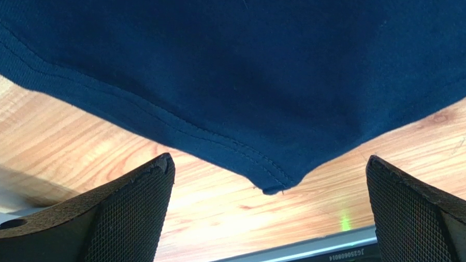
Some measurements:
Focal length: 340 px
[INFO] the navy cloth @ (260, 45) offset from the fingertips along pointing direction: 10 mm
[INFO] gripper lateral delta to the navy cloth: Left: 3 mm
